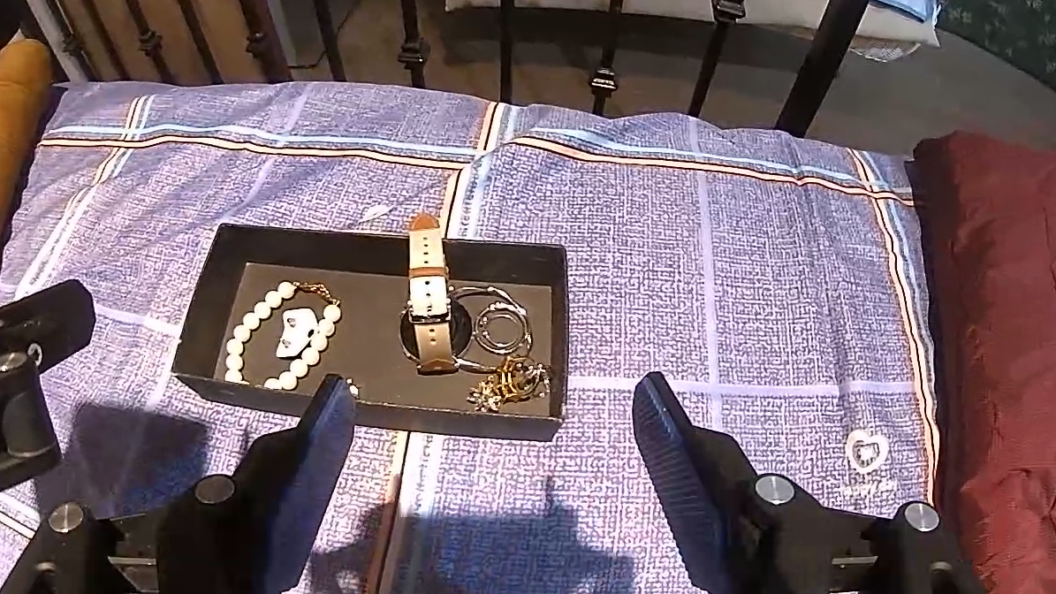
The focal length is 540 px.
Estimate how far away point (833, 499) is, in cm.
23.0
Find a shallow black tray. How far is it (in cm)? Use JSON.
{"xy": [369, 244], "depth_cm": 29.2}
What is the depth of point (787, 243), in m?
0.319
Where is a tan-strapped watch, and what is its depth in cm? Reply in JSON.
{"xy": [427, 301], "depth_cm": 25.1}
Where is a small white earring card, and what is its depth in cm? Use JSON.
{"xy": [296, 334], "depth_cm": 29.1}
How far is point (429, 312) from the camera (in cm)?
25.1
